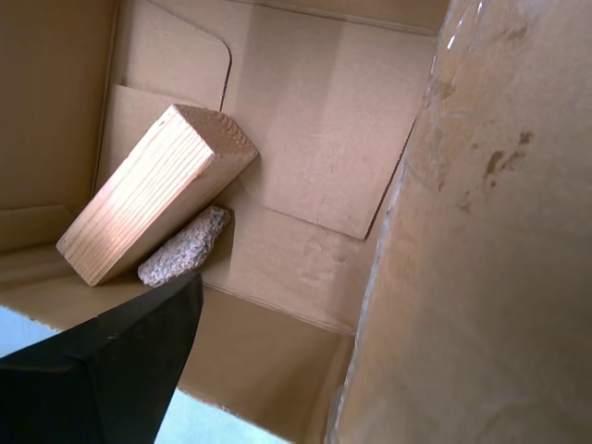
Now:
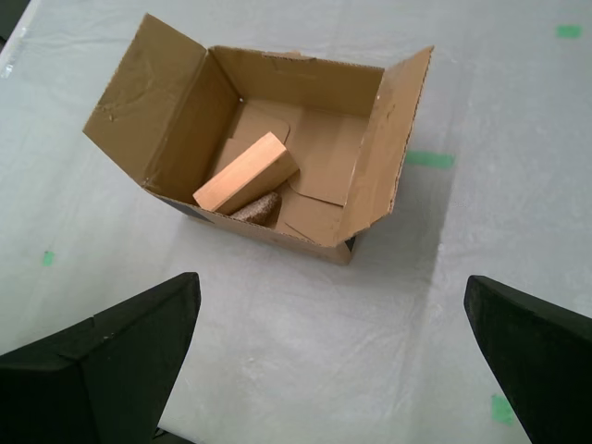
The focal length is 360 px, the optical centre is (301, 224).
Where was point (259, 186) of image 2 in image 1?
[180, 214]
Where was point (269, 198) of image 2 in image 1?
[206, 228]
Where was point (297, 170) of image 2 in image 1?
[255, 158]
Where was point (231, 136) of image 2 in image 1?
[123, 81]
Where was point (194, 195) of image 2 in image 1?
[61, 247]
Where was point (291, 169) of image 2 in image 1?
[241, 164]
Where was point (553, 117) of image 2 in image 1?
out of view
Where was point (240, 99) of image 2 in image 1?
out of view
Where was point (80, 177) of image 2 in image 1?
out of view
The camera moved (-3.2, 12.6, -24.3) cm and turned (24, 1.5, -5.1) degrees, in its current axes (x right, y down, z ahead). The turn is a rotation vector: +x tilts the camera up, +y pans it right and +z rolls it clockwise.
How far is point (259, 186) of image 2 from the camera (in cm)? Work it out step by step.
Same point in image 1: (180, 214)
Lens distortion: small
Corrected for the turn = (180, 214) rotated by (-24, -1.5, 5.1) degrees = (154, 360)
Parallax in y = 360 - 186 = 174 px
Pixels from centre = 360 - 224 = 136 px
Depth = (focal length * move down - pixels from centre * move ahead) / parallax = (360 * 12.6 - 136 * (-24.3)) / 174 = (4536 - (-3304.8)) / 174 = 7840.8 / 174 = 45.1 cm
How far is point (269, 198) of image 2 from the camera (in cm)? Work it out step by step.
Same point in image 1: (206, 228)
Lens distortion: small
Corrected for the turn = (206, 228) rotated by (-24, -1.5, 5.1) degrees = (179, 379)
Parallax in y = 379 - 198 = 181 px
Pixels from centre = 379 - 224 = 155 px
Depth = (focal length * move down - pixels from centre * move ahead) / parallax = (360 * 12.6 - 155 * (-24.3)) / 181 = (4536 - (-3766.5)) / 181 = 8302.5 / 181 = 45.9 cm
